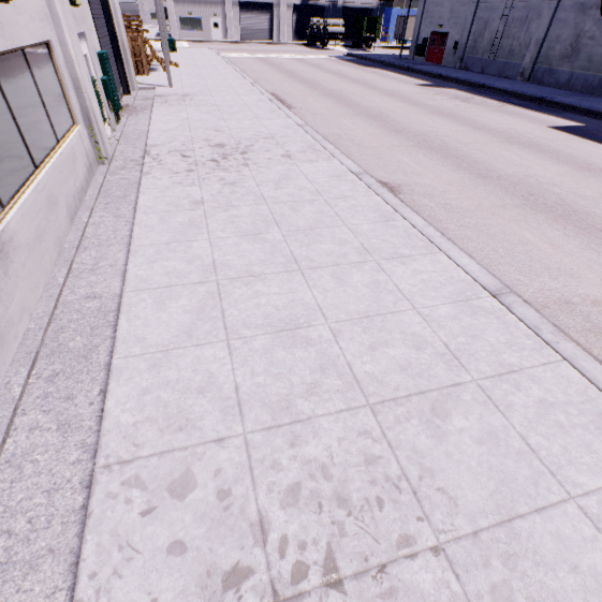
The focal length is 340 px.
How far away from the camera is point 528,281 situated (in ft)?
18.9

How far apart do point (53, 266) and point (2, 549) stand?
3.91m

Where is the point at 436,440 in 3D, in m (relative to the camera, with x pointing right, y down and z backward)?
(1.25, 1.30, -3.13)

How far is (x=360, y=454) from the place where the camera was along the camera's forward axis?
2997mm

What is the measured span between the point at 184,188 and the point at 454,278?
19.1ft

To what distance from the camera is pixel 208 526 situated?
2502mm

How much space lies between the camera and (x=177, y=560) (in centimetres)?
233

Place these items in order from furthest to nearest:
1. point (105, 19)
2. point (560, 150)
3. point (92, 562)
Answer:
point (105, 19)
point (560, 150)
point (92, 562)

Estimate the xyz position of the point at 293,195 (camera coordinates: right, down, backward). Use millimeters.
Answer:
(-164, -2248, -7505)

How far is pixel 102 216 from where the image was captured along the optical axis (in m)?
6.71

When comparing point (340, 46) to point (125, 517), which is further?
point (340, 46)

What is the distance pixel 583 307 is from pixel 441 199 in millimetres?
4144

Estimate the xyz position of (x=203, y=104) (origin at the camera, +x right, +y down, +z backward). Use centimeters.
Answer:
(-411, -821, -1476)

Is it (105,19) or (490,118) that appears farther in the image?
(490,118)

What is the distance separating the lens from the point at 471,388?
142 inches

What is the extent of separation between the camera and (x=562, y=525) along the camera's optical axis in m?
2.62

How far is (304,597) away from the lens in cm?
220

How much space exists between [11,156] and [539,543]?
727 cm

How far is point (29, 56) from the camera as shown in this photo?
5.96m

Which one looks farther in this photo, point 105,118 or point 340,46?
point 340,46

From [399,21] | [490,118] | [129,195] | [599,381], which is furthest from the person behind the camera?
[399,21]

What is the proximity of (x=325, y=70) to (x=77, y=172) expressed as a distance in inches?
1103

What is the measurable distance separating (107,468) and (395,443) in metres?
2.50
